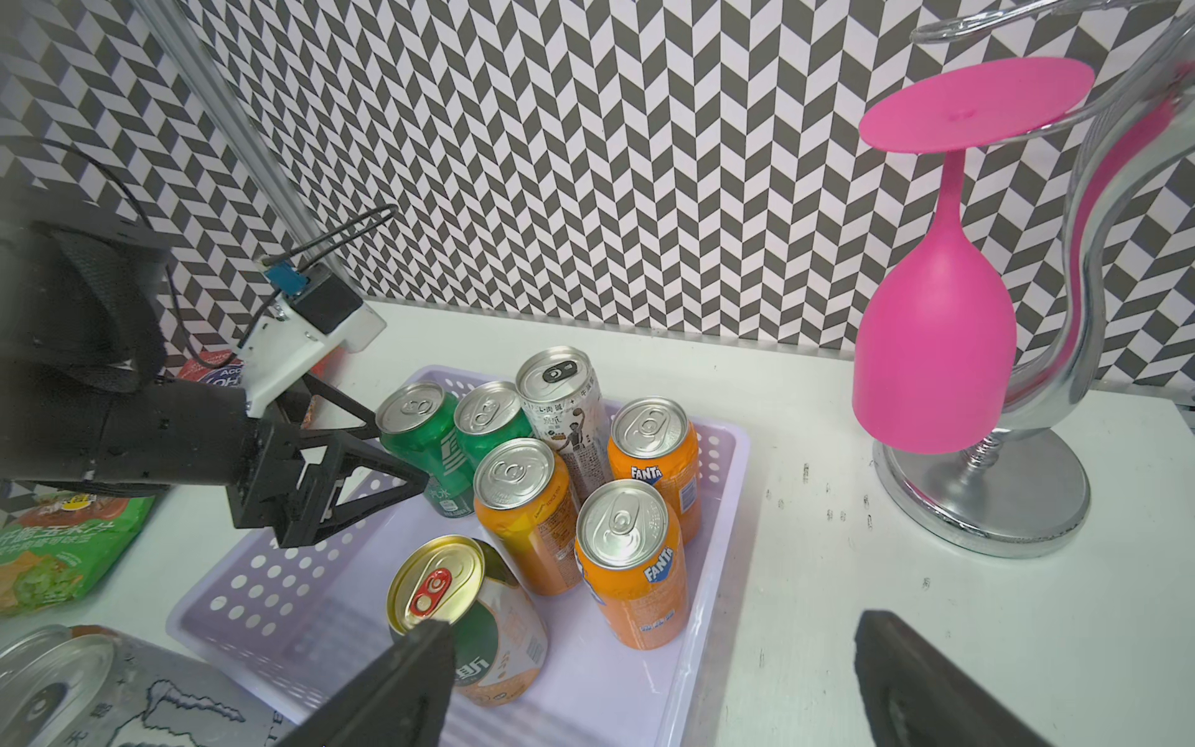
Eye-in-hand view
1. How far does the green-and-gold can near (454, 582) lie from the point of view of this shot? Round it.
23 centimeters
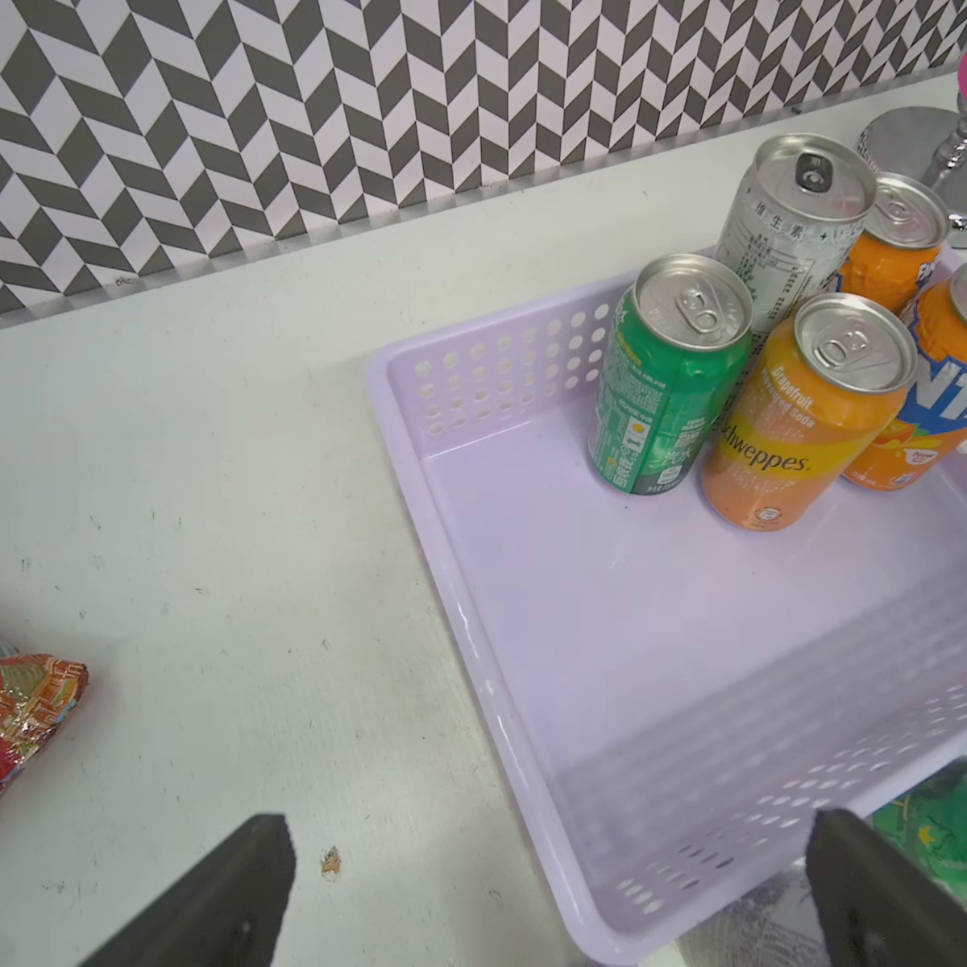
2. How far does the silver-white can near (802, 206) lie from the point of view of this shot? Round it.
23 centimeters
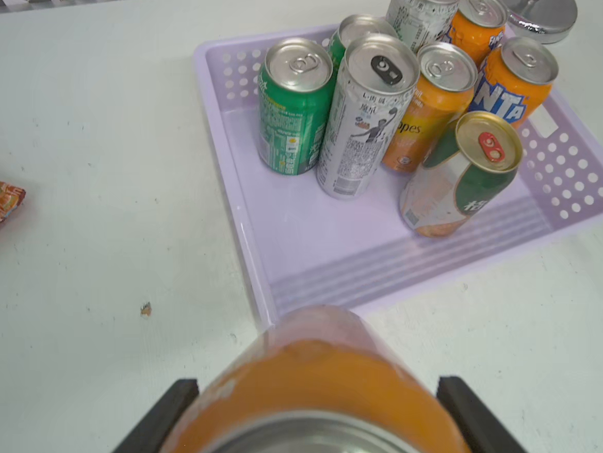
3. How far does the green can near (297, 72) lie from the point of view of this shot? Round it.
28 centimeters
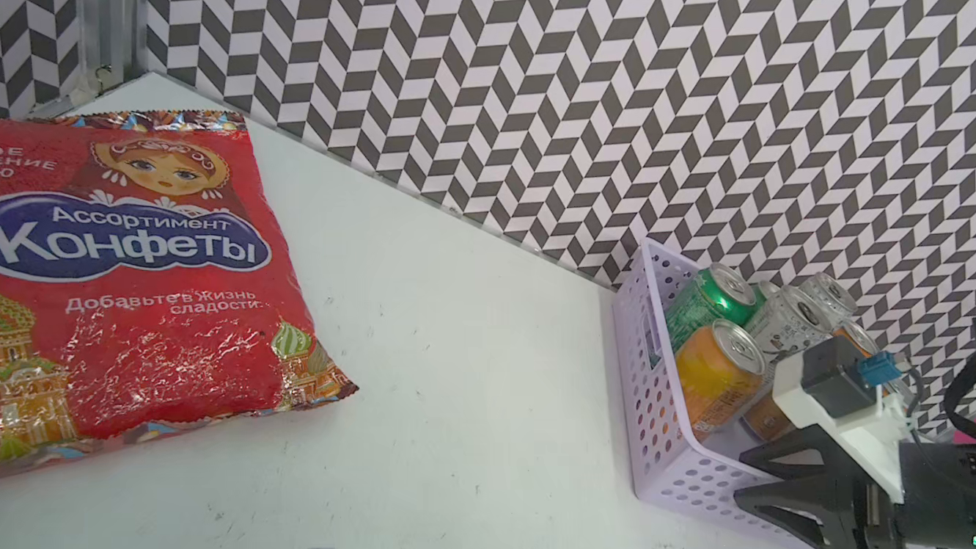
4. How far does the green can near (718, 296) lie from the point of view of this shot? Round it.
48 centimeters
